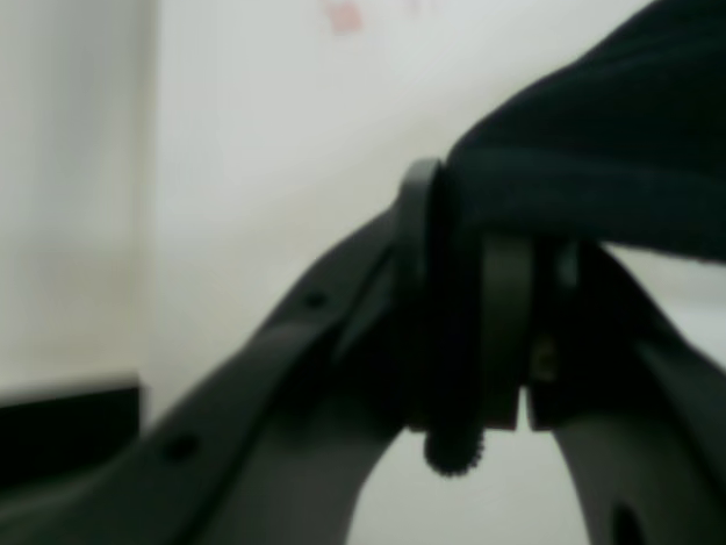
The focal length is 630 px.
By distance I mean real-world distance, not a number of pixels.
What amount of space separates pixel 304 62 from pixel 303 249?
0.107 m

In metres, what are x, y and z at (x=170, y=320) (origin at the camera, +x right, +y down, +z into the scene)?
(-0.121, 0.030, 0.441)

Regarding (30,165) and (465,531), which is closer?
(465,531)

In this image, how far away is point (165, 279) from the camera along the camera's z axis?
1.460ft

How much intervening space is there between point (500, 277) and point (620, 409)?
2.4 centimetres

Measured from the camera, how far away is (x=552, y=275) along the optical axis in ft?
0.294

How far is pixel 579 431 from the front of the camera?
0.093 metres

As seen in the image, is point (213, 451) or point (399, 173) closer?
point (213, 451)

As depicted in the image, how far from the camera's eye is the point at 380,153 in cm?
32.8

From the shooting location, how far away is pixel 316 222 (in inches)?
14.01

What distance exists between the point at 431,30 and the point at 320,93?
78 mm

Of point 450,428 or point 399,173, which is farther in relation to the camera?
point 399,173

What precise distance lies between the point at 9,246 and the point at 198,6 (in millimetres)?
221

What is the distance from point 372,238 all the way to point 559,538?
215 millimetres

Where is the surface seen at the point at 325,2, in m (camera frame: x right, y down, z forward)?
(-0.019, -0.151, 0.354)

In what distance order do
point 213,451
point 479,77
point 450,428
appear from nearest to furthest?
point 213,451 < point 450,428 < point 479,77

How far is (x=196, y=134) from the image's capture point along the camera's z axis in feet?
1.394

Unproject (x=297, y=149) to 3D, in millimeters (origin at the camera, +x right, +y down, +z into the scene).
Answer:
(-35, -70, 366)

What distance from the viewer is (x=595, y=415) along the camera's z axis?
0.086 m

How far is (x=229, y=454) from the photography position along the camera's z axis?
0.065m

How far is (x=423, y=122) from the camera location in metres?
0.310

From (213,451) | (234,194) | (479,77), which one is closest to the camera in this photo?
(213,451)

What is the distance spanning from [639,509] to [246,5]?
0.390m
